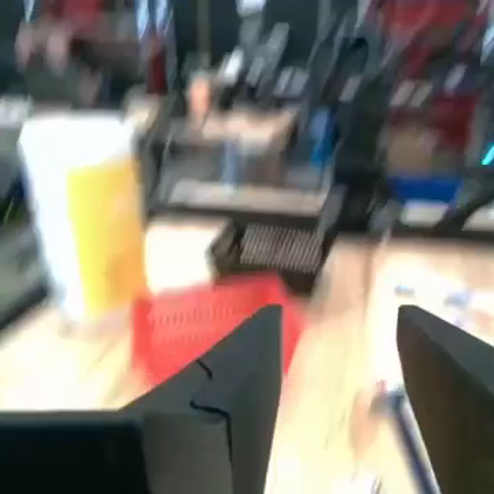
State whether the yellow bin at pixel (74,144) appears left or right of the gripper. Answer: Left.
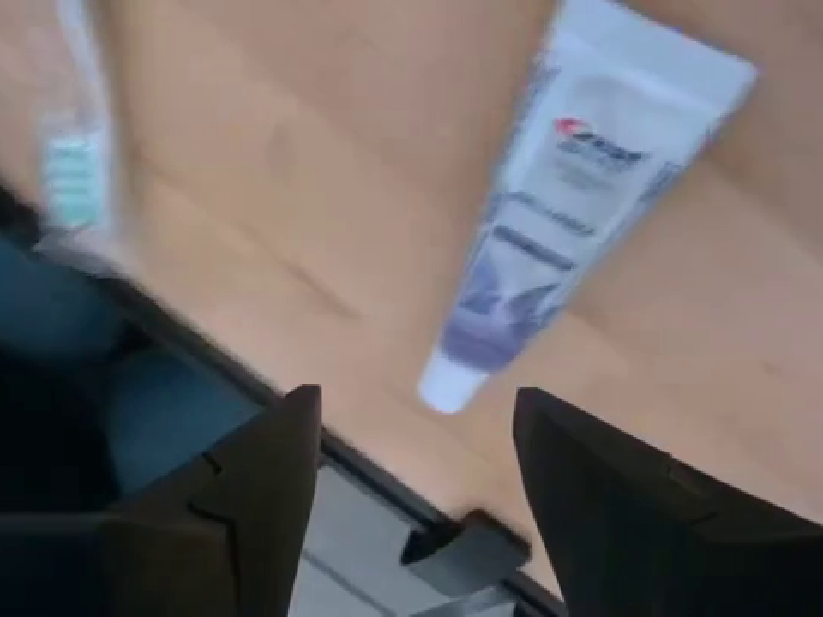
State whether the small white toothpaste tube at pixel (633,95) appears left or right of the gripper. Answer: Right.
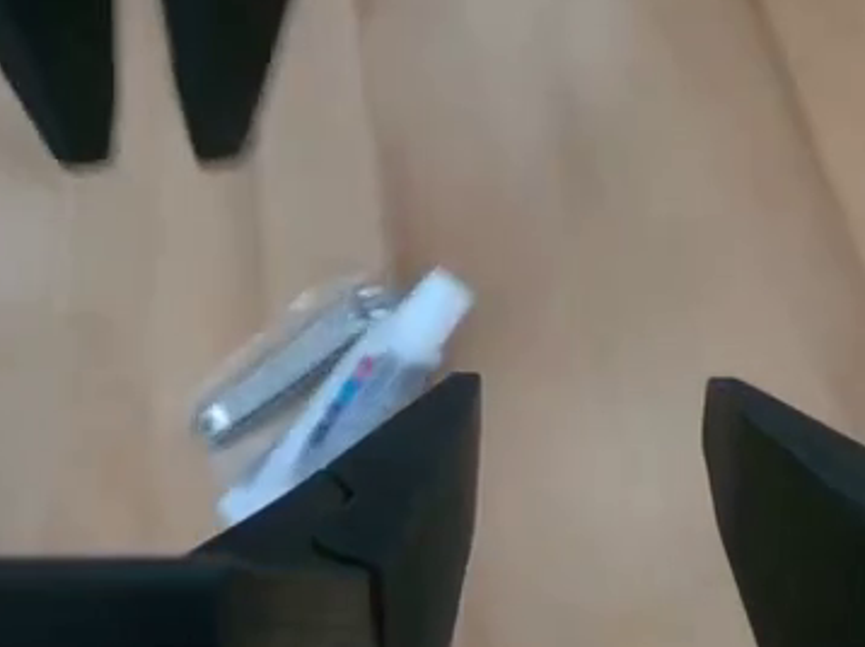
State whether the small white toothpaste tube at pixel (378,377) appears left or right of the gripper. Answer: Left.
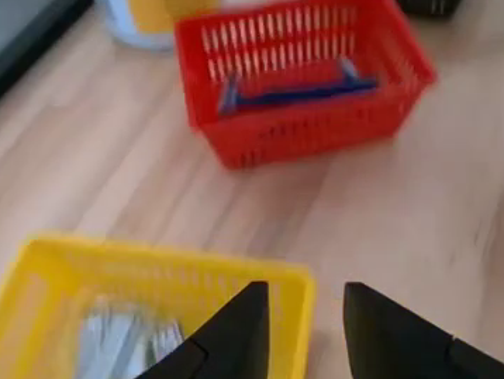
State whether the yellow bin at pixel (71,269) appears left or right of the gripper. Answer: Left.
